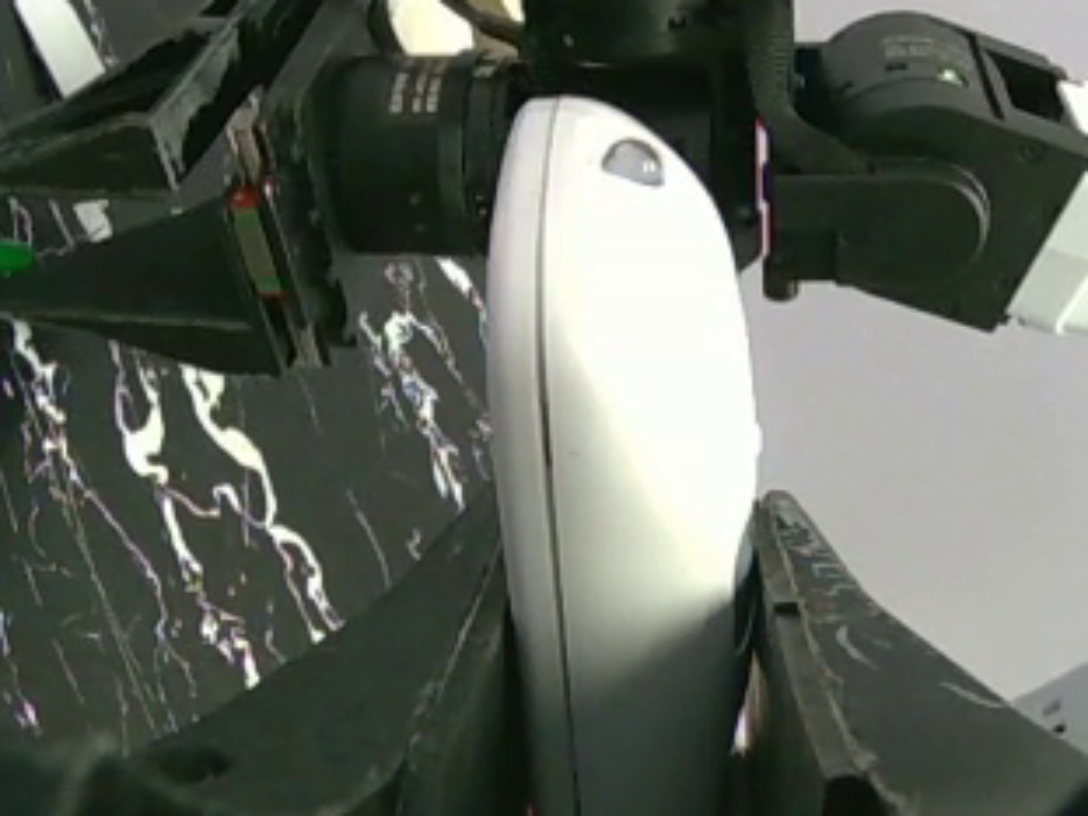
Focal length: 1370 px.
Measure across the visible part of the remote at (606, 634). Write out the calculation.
Actual span ≈ 1.7 cm
Endpoints: (519, 642), (731, 624)
Span in the image = √((731 − 519)² + (642 − 624)²) = 213 px
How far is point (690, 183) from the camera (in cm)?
11.0
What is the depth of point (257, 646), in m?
0.434
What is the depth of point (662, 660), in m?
0.102
